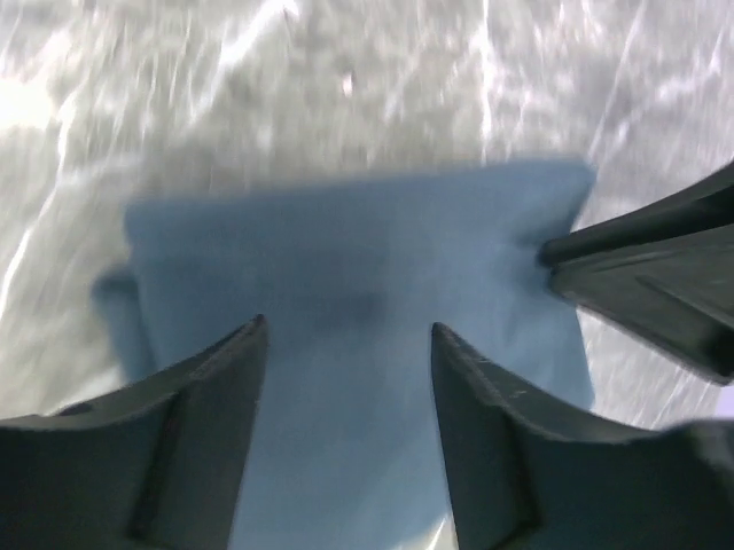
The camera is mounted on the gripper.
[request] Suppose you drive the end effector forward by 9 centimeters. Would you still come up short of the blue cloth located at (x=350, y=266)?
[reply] No.
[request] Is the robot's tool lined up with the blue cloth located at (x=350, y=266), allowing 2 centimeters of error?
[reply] No.
